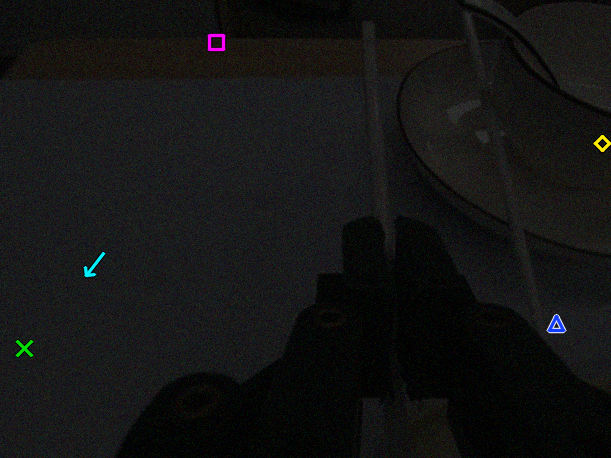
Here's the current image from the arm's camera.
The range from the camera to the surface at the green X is 17.3 centimetres.
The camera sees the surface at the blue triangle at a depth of 17.5 centimetres.
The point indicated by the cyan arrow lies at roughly 19.4 centimetres from the camera.
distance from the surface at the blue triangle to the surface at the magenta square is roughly 33.9 centimetres
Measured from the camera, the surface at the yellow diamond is 16.3 centimetres away.
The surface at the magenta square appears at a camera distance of 36.8 centimetres.
